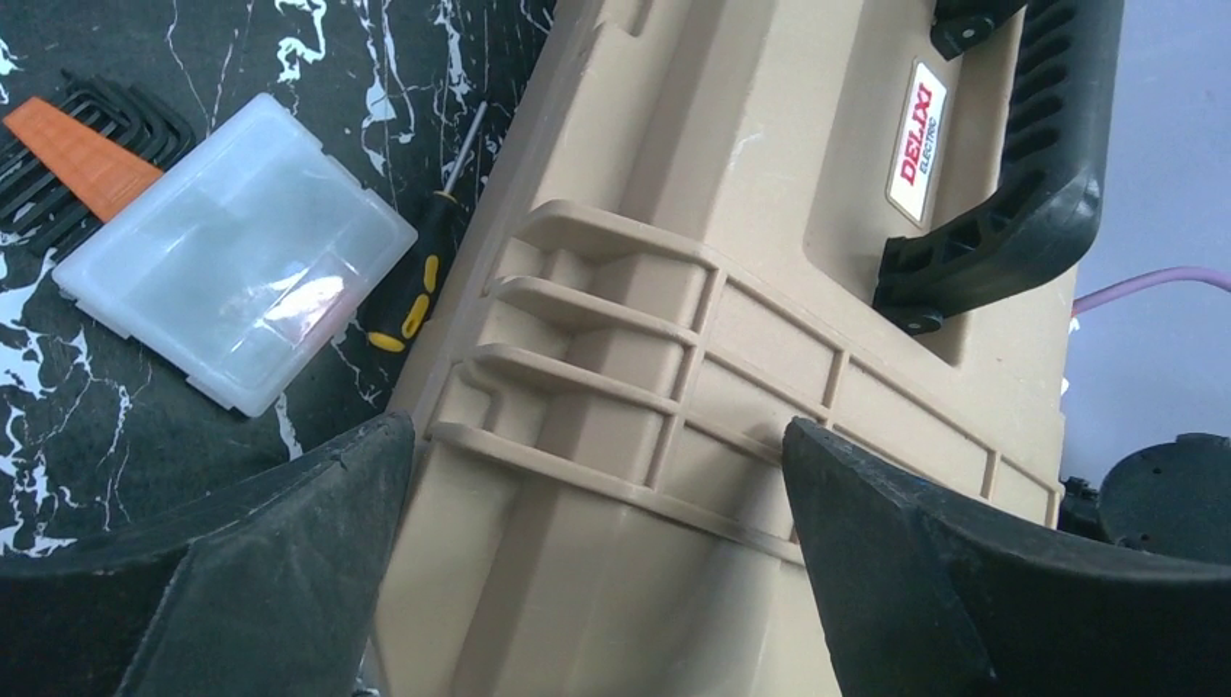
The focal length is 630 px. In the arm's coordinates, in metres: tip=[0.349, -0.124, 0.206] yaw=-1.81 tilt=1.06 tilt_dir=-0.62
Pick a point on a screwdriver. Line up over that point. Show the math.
Screwdriver: at (399, 304)
Going straight down, the gripper lands at: (594, 429)
Gap right in the picture ≈ 0.004 m
Gap up in the picture ≈ 0.054 m
Picture right, in the arm's axes = (cos(yaw), sin(yaw)) = (cos(-1.81), sin(-1.81)) = (-0.237, -0.972)
Picture up, in the arm's axes = (-sin(yaw), cos(yaw)) = (0.972, -0.237)
Move = gap right × picture right + gap up × picture up = 0.004 × (-0.237, -0.972) + 0.054 × (0.972, -0.237) = (0.052, -0.017) m
Goal = tip + move = (0.349, -0.124) + (0.052, -0.017) = (0.401, -0.141) m
Distance to move = √(0.052² + (-0.017)²) = 0.055 m
Lined up before moving (within 0.02 m)? 0.055 ≥ 0.02, so no
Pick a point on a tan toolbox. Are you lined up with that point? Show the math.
Tan toolbox: at (655, 320)
Going straight down, the gripper lands at: (594, 429)
Gap right in the picture ≈ 0.004 m
Gap up in the picture ≈ 0.025 m
Picture right, in the arm's axes = (cos(yaw), sin(yaw)) = (cos(-1.81), sin(-1.81)) = (-0.237, -0.972)
Picture up, in the arm's axes = (-sin(yaw), cos(yaw)) = (0.972, -0.237)
Move = gap right × picture right + gap up × picture up = 0.004 × (-0.237, -0.972) + 0.025 × (0.972, -0.237) = (0.023, -0.010) m
Goal = tip + move = (0.349, -0.124) + (0.023, -0.010) = (0.372, -0.134) m
Distance to move = √(0.023² + (-0.010)²) = 0.025 m
Lined up (within 0.02 m)? 0.025 ≥ 0.02, so no
